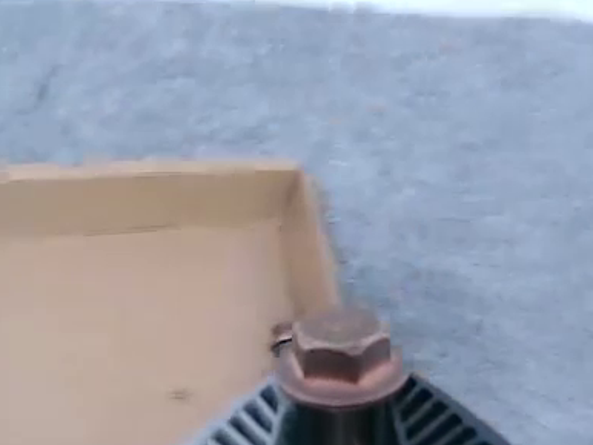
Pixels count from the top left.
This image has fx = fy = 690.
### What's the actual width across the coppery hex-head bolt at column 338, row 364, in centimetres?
1.9 centimetres

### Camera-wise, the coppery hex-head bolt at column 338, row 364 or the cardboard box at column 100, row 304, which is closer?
The coppery hex-head bolt

